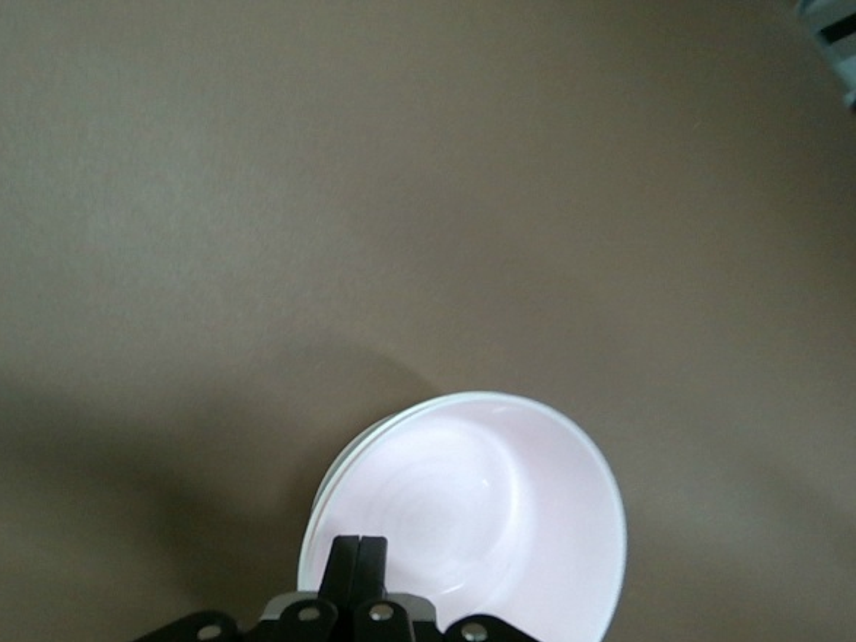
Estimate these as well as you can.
> Side offset from my fingertips to the white bowl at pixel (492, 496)?
(a) left 5.1 centimeters
(b) right 5.1 centimeters
b
